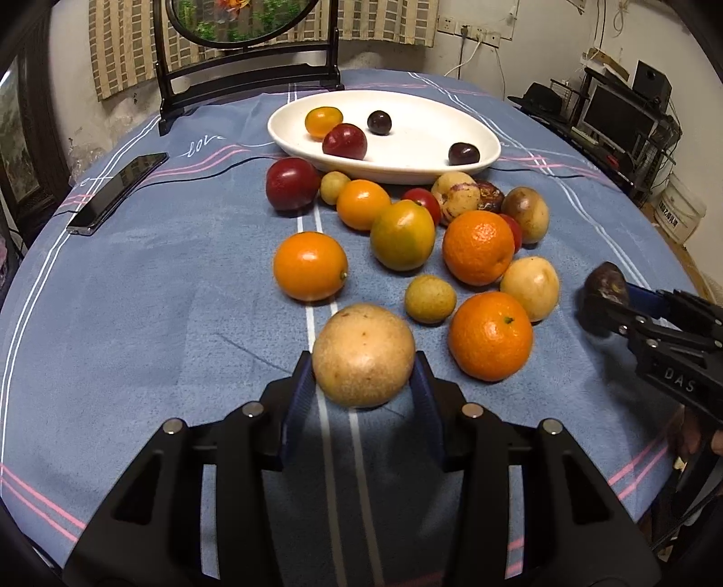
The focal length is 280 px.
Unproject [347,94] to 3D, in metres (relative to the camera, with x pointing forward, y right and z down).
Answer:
(0.326, -0.020, -0.273)

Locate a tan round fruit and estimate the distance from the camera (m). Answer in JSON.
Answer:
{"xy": [363, 355], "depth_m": 0.100}

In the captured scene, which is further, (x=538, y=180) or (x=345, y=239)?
(x=538, y=180)

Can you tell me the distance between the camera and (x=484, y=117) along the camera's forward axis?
37.8cm

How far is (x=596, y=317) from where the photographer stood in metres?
0.135

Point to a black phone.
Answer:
(120, 192)

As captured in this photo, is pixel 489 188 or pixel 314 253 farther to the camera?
pixel 489 188

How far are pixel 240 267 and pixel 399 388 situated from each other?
121 millimetres

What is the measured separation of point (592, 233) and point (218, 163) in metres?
0.401

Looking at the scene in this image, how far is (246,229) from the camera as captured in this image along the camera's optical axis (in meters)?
0.184

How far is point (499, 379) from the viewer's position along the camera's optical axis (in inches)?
4.56

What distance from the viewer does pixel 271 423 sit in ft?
0.239

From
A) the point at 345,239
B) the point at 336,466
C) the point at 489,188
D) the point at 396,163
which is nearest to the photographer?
the point at 336,466

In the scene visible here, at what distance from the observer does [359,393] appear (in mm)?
98

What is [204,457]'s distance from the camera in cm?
6.2

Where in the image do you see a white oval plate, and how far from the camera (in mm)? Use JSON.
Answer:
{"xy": [406, 135], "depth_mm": 293}

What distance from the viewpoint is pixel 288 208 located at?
0.192 metres

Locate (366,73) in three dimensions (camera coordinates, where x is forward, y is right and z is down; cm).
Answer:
(53.4, 1.3, -51.9)

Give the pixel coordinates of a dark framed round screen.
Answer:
(239,19)

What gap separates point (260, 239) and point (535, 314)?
0.179 metres

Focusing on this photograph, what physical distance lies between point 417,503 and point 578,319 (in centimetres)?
15.8

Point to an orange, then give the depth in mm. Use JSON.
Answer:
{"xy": [490, 334], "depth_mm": 110}

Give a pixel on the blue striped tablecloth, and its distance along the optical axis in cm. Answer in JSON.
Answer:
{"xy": [135, 316], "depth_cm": 13.4}
